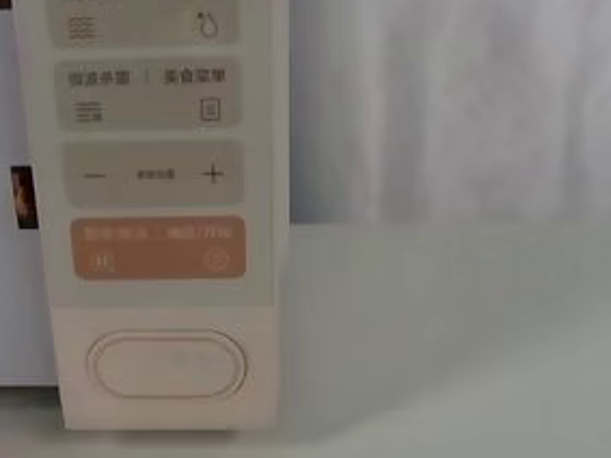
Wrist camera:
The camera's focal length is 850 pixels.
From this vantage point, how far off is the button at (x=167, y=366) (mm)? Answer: 302mm
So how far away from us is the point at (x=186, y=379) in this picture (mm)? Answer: 304mm
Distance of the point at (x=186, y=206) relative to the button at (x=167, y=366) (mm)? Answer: 62mm
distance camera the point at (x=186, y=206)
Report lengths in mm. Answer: 278mm
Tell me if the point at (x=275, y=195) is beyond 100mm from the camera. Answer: Yes
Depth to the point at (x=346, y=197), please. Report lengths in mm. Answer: 630mm
